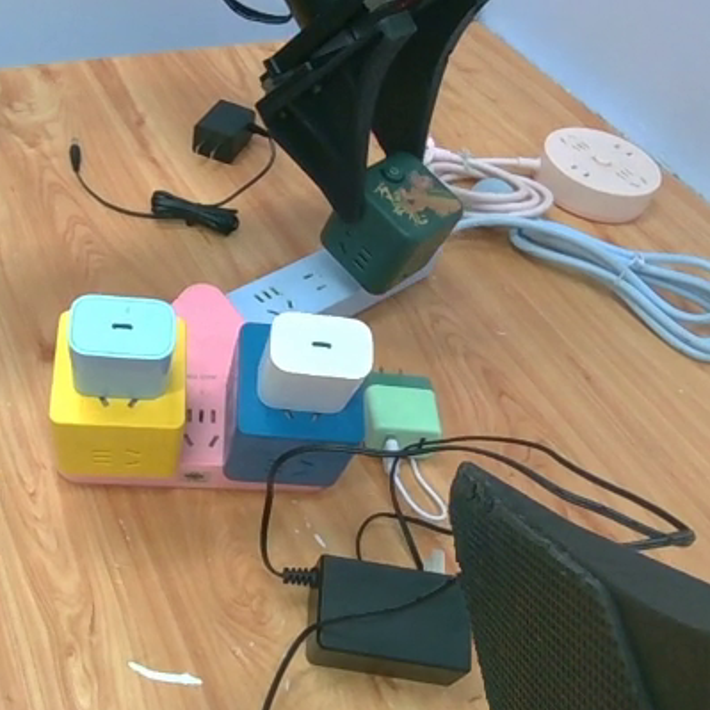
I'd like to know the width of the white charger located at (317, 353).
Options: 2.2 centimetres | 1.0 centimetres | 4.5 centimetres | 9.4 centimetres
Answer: 4.5 centimetres
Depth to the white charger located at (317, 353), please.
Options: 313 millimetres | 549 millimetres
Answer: 313 millimetres
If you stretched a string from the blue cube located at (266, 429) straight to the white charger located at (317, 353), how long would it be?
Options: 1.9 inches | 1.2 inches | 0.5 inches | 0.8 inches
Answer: 1.9 inches
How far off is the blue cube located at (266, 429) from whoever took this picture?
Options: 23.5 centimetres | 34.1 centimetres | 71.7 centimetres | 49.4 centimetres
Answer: 34.1 centimetres
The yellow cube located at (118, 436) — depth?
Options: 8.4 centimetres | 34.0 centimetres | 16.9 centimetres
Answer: 34.0 centimetres
